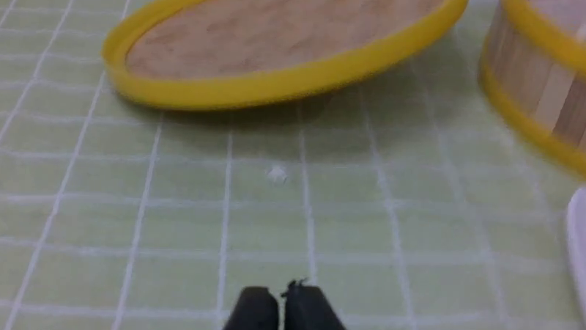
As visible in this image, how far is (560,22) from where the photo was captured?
502 mm

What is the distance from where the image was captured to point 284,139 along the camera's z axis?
43.8cm

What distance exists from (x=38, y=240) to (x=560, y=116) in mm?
325

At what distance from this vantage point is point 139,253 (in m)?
0.344

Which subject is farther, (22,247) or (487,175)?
(487,175)

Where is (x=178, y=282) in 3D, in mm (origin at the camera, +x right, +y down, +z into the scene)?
(-58, 59, 332)

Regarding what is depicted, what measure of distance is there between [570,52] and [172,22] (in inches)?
11.62

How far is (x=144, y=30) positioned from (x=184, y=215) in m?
0.203

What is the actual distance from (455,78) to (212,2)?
20.7 cm

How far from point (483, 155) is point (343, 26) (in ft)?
0.454

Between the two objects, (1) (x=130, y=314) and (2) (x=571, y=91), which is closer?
(1) (x=130, y=314)

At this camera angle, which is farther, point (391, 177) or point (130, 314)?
point (391, 177)

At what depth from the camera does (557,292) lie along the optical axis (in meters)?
0.358

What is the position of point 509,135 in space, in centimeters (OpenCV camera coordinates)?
(15.0, -2.1, 46.6)

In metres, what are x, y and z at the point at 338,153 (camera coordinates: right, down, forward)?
(0.029, -0.007, 0.431)

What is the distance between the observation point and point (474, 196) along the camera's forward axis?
16.21 inches

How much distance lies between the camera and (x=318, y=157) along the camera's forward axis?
42.6 cm

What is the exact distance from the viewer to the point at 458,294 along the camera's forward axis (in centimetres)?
34.9

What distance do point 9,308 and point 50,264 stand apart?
3.2 cm

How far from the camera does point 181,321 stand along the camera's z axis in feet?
1.024

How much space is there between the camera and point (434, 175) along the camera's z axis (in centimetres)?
42.3
